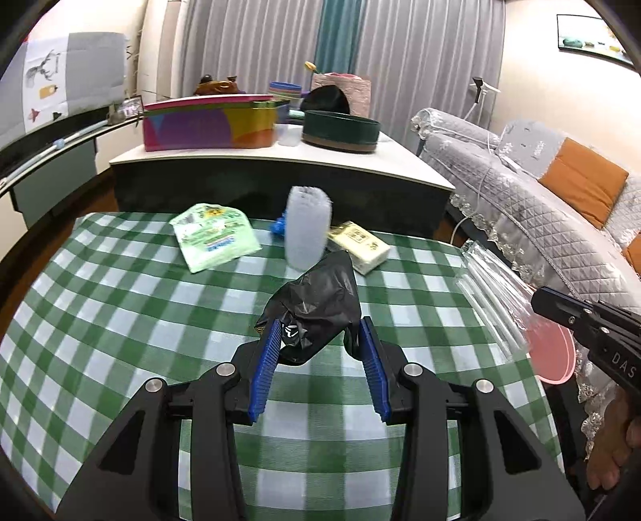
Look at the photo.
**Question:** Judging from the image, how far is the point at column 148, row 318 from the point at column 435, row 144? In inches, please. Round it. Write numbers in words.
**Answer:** Sixty-five inches.

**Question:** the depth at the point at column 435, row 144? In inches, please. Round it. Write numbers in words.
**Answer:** Fifty-two inches.

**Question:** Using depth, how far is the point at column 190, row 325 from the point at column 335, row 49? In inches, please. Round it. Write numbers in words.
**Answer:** Eighty-five inches.

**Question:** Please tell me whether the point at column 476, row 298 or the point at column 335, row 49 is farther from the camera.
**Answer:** The point at column 335, row 49.

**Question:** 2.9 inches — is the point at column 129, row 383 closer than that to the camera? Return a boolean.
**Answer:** False

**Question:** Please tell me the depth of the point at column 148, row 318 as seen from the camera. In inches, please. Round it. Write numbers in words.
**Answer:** Eight inches.

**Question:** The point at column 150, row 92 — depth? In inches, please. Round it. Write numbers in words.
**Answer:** Forty-five inches.

